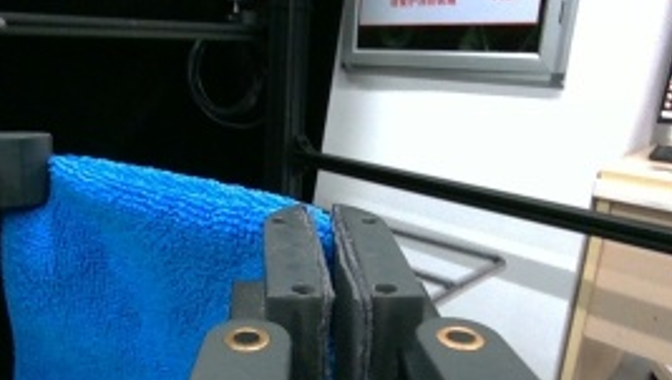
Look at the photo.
What's the range from the camera to the towel near (127, 293)? Answer in m. Digits only.
0.17
What is the distance between the camera and the point at (474, 16)? Answer in m. Digits only.
1.42
What's the camera depth reading for the point at (56, 330)? Answer in m. Digits only.
0.19
Say the depth of the point at (202, 18). Answer in m. Digits only.
1.37
Please tell me the depth of the point at (66, 6) as seen from the camera. Answer in m. Digits only.
1.10
